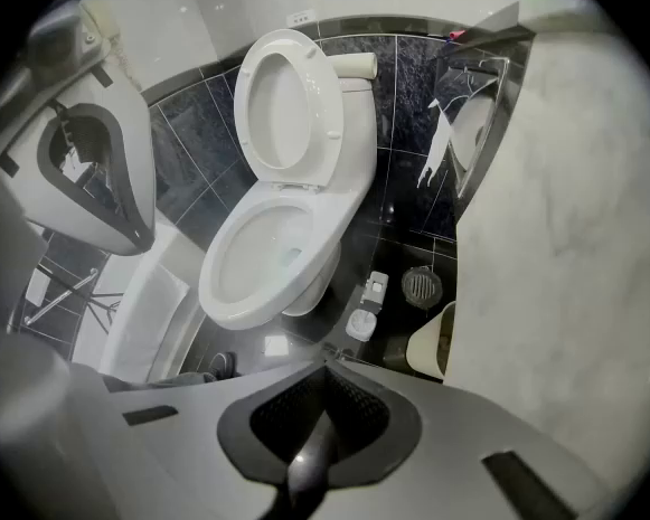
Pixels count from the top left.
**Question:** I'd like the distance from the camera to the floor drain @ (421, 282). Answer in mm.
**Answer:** 734

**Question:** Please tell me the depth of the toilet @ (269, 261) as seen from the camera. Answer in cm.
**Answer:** 57.2

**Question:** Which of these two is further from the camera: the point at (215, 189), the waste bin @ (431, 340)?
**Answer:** point at (215, 189)

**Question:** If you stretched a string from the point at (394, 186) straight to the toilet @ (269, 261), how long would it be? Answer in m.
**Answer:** 0.628

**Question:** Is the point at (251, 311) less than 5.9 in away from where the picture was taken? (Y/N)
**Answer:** N

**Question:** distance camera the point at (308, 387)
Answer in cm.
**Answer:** 7.9

